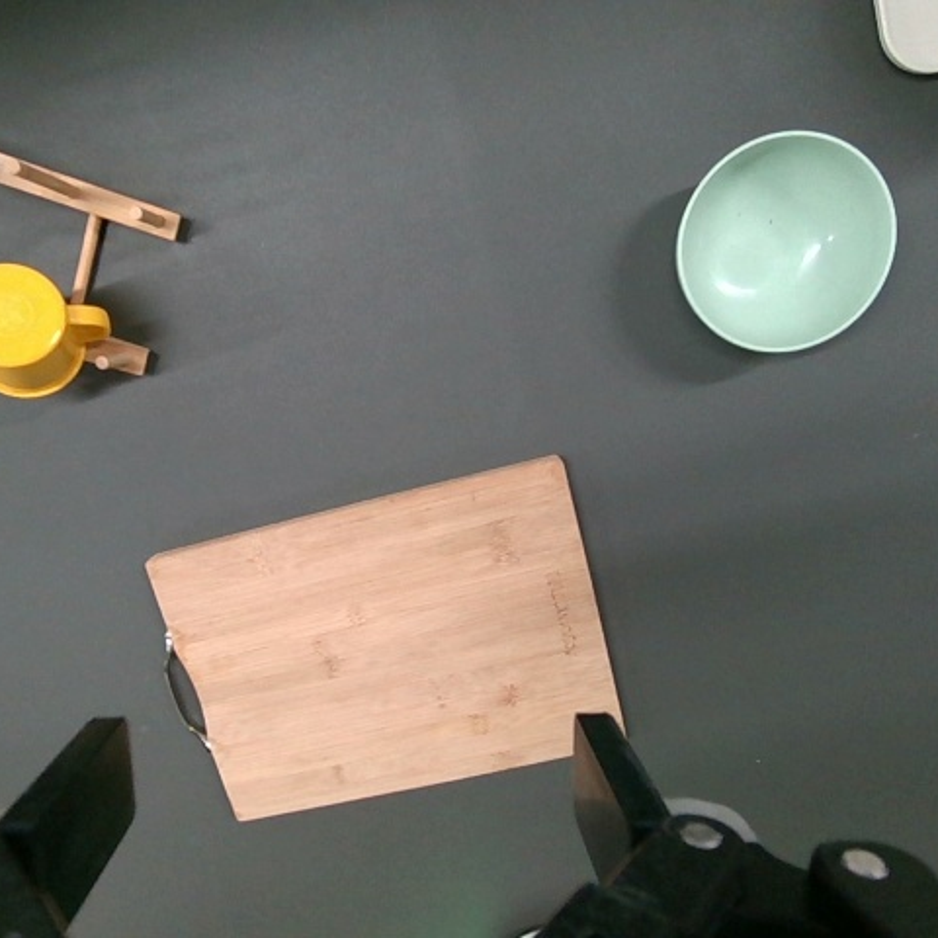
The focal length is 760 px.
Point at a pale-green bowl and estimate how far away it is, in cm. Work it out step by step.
Pixel: (784, 249)
Edges: (713, 168), (859, 314)
Span in pixels = sqrt((859 - 713)**2 + (314 - 168)**2) = 206 px
True span ~ 13.3 cm
Distance from the camera = focal length * true span / span in pixels = 760 * 13.3 / 206 = 49.1 cm
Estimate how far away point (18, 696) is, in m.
0.636
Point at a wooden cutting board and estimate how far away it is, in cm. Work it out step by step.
Pixel: (407, 639)
Edges: (197, 693), (592, 598)
Span in pixels = sqrt((592 - 197)**2 + (693 - 598)**2) = 406 px
True span ~ 32.4 cm
Distance from the camera = focal length * true span / span in pixels = 760 * 32.4 / 406 = 60.7 cm
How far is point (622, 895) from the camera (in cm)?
8.6
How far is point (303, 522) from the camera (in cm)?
57.7
